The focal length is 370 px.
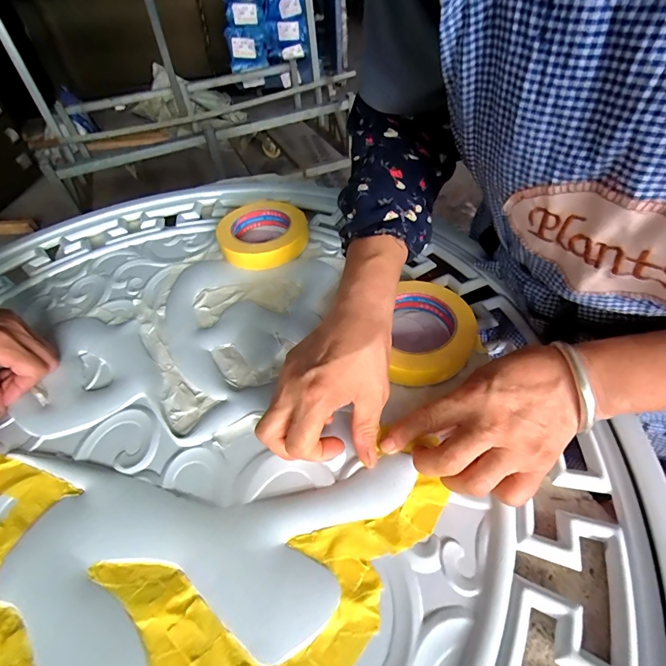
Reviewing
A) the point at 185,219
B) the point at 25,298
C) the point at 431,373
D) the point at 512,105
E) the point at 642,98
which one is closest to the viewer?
the point at 642,98

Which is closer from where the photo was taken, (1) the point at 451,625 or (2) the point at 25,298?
(1) the point at 451,625

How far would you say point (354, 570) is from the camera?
0.248 m

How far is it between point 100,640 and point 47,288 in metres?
0.419

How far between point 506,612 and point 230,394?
26.1cm

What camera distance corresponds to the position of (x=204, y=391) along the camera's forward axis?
1.151 ft

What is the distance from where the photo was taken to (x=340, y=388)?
268 millimetres

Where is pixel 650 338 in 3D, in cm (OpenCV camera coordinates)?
(21.3, 0.4, 24.7)

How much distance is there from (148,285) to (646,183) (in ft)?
1.584

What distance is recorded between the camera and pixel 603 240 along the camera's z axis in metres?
0.213

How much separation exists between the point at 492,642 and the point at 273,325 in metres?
0.308

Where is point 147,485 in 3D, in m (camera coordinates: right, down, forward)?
(-0.148, 0.122, 0.294)

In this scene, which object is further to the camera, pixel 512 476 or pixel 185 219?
pixel 185 219

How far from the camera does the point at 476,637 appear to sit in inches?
8.72

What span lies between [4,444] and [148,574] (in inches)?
7.80

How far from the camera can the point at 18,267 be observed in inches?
20.59

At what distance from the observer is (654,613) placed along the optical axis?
0.224m

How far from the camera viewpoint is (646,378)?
23.7 centimetres

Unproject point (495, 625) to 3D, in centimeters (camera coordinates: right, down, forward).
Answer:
(9.8, 17.7, 22.3)

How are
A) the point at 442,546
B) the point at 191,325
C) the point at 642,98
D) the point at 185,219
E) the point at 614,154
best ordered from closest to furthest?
the point at 642,98 < the point at 614,154 < the point at 442,546 < the point at 191,325 < the point at 185,219

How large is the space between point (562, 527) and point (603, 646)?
0.207 ft

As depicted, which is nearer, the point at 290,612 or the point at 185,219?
the point at 290,612

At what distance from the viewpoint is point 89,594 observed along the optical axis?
9.83 inches
